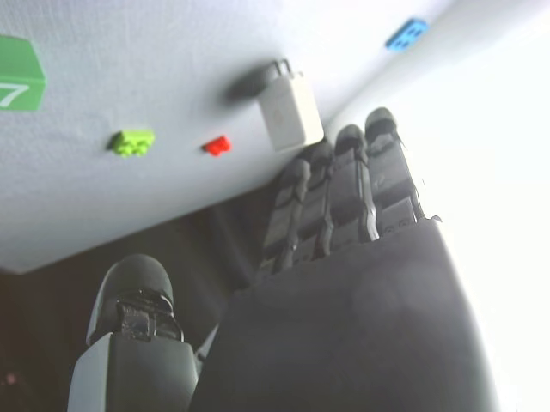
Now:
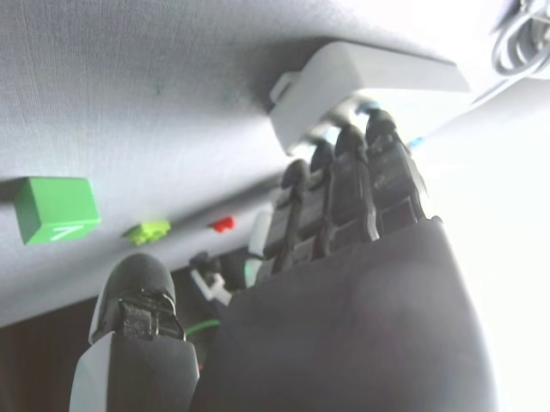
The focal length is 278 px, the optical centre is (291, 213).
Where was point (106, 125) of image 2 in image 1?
out of view
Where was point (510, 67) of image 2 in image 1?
out of view
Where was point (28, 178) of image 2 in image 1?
out of view
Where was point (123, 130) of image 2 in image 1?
out of view
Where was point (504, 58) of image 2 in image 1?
out of view
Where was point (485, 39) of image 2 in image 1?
out of view
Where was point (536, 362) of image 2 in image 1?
out of view
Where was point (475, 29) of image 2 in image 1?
out of view
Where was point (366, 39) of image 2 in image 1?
out of view
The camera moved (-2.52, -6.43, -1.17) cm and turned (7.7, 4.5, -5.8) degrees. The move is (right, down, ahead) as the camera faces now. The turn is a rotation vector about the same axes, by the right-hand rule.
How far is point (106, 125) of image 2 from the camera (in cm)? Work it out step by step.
In image 1: out of view, so can't triangulate
Estimated depth ≈ 11.8 cm
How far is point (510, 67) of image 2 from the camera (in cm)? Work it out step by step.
In image 1: out of view, so can't triangulate
Estimated depth ≈ 18.5 cm
